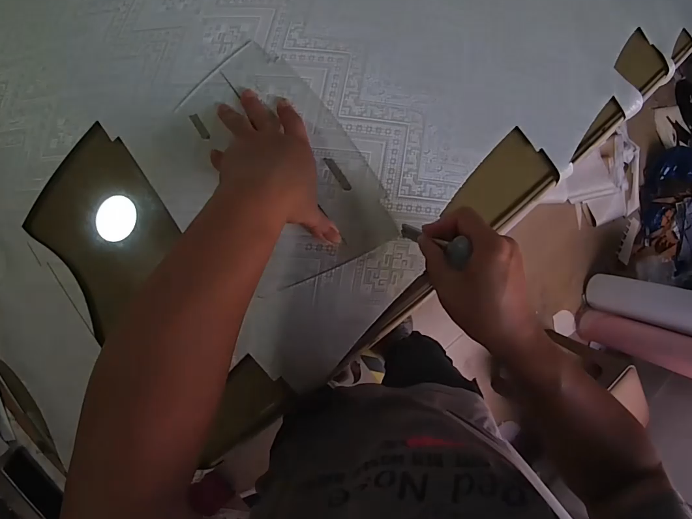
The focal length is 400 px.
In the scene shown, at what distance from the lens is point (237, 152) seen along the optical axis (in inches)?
13.09

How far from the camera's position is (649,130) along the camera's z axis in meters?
1.556

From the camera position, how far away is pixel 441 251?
1.113 ft

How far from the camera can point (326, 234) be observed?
40.2 cm

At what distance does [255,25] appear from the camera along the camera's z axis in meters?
0.415

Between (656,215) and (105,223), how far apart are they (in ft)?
8.512

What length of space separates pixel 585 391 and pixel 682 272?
1.806 m

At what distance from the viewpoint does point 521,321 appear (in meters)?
0.302

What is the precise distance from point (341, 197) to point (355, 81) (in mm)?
138

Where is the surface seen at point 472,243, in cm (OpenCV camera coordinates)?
(10.2, -1.3, 31.4)

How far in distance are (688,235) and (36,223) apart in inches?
87.31

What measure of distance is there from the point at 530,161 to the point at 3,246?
0.678m

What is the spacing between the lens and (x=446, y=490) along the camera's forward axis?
273mm

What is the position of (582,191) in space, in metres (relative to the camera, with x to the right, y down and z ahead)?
(0.953, -0.284, 1.401)

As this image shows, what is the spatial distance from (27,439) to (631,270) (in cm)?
197.3

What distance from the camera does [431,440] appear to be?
33.3cm

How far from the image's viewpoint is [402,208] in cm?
42.4

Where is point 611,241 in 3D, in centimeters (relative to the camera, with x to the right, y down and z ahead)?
(116.0, -9.1, 147.5)
